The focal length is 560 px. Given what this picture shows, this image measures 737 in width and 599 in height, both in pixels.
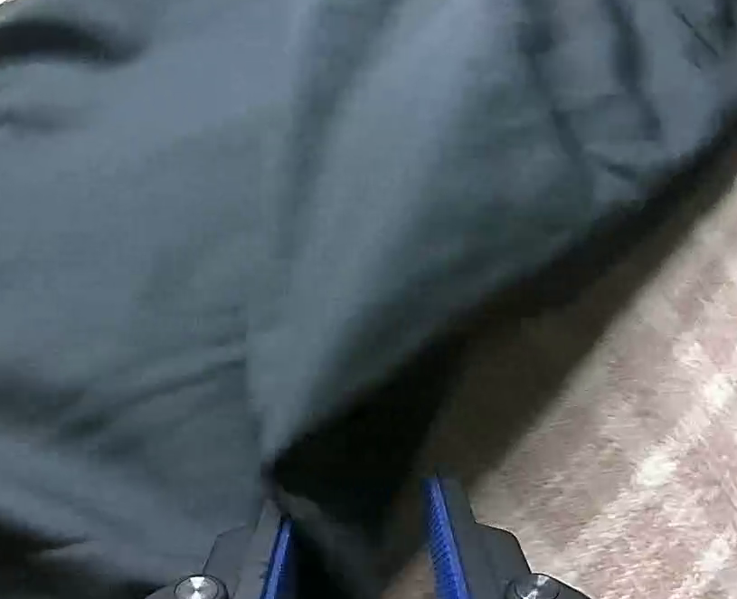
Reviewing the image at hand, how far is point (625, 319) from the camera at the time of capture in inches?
6.41

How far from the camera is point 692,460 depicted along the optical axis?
5.80 inches

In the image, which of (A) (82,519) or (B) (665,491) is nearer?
(A) (82,519)

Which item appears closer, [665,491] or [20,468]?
[20,468]

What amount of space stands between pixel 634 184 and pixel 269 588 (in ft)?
0.49

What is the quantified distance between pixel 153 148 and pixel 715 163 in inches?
8.21

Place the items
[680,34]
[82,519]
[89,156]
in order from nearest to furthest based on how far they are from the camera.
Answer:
[82,519], [89,156], [680,34]

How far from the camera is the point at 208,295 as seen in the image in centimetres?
12.6

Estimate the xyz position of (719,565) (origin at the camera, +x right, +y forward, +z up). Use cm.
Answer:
(11.2, 13.5, -8.3)

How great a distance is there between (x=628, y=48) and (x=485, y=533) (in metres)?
0.18

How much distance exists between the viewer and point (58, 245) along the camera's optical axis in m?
0.13

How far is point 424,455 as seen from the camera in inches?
5.56

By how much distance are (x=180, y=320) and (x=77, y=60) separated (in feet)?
0.35

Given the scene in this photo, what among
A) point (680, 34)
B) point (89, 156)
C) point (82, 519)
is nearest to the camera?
point (82, 519)

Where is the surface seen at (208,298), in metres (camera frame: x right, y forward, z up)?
(-0.037, 0.126, 0.001)

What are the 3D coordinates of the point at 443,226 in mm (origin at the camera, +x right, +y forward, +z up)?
(17, 122, 16)

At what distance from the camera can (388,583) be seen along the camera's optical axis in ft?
0.42

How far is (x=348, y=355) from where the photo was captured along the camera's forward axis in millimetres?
109

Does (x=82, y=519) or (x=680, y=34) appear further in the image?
(x=680, y=34)

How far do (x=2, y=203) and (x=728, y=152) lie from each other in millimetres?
269

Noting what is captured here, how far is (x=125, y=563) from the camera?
3.90 inches

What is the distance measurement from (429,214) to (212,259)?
5.2cm

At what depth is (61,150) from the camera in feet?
0.46
